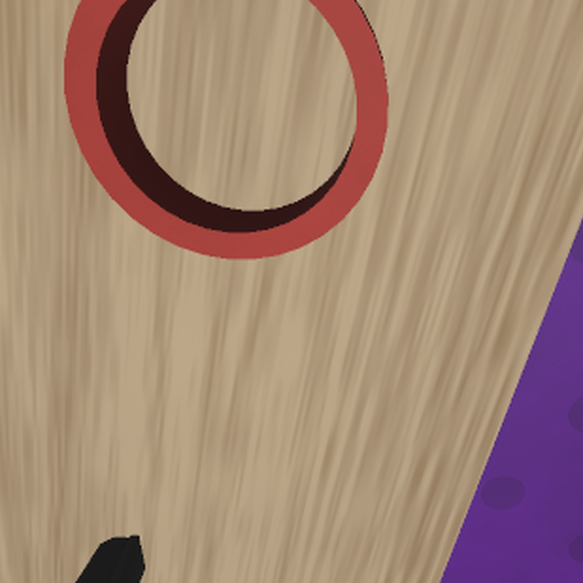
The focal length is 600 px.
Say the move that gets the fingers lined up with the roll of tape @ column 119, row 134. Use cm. 8.4 cm to the left, then 5.1 cm up
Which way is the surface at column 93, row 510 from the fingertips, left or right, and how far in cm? 13.1 cm to the left
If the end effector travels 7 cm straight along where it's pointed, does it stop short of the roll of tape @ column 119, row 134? yes
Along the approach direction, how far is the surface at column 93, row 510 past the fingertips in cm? approximately 13.1 cm
